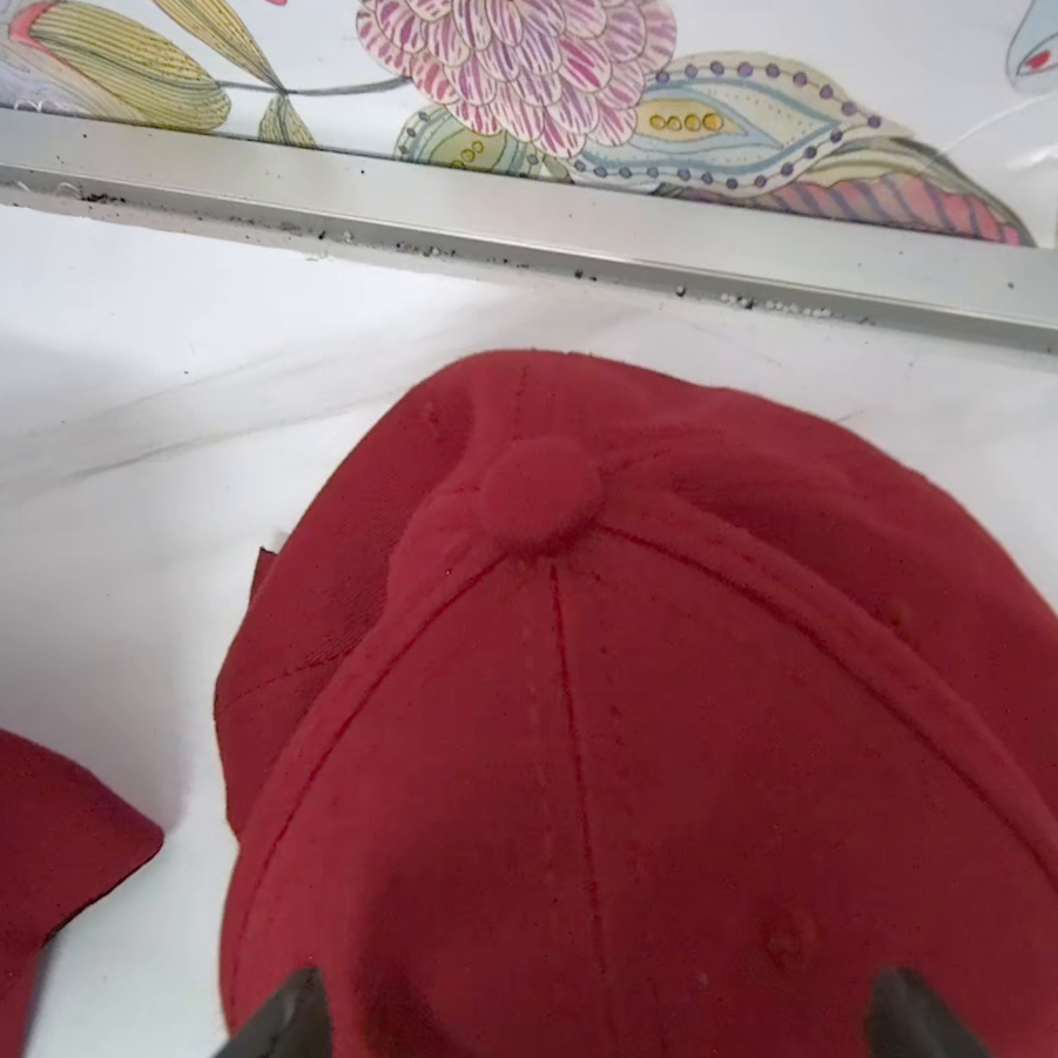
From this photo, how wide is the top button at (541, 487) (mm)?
16 millimeters
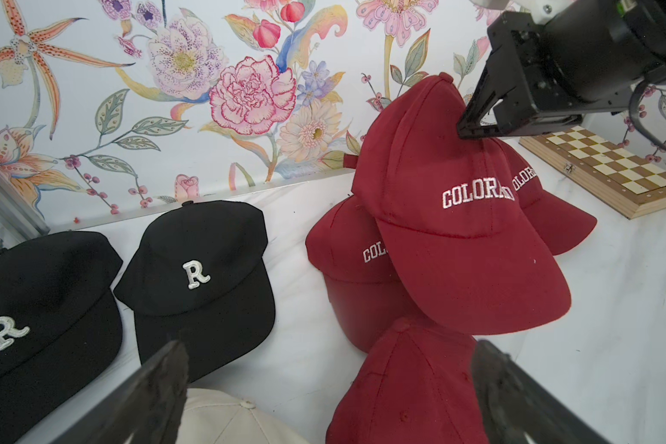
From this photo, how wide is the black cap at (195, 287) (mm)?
201 millimeters
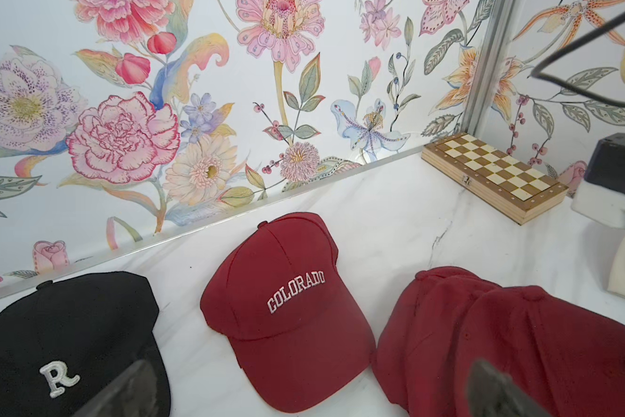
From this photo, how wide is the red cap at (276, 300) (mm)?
154 millimeters
